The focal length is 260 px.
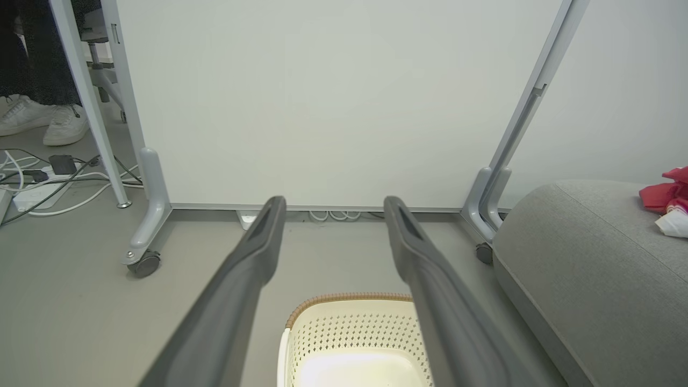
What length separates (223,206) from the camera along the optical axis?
74.3 cm

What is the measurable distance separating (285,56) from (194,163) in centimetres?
35.1

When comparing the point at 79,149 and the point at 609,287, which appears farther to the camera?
the point at 79,149

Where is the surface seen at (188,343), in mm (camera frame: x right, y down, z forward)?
(-32, 32, 52)

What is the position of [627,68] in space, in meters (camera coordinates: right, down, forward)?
(0.816, -0.337, 0.697)

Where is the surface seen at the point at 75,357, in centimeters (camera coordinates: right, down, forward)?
(-48.2, 31.1, 43.8)

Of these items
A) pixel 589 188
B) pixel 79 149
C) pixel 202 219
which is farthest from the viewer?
pixel 79 149

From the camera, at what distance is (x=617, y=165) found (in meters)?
0.904

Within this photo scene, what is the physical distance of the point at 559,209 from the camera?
1.691ft

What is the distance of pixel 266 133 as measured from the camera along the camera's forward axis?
2.130 feet

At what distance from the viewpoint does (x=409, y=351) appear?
50.8 centimetres

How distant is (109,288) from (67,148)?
86.8 cm

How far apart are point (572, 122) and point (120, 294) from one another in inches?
50.59

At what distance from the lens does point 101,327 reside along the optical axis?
489mm

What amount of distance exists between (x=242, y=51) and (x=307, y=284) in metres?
0.553

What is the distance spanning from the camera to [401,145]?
2.392ft

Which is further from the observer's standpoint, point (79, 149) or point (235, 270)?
point (79, 149)

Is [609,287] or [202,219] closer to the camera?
[609,287]

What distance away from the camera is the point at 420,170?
2.565 ft

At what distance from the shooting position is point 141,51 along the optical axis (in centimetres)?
51.7

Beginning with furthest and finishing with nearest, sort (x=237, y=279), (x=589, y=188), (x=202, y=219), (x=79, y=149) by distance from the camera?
(x=79, y=149), (x=202, y=219), (x=589, y=188), (x=237, y=279)

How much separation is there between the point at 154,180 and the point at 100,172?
17.24 inches

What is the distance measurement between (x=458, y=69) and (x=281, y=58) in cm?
42.4
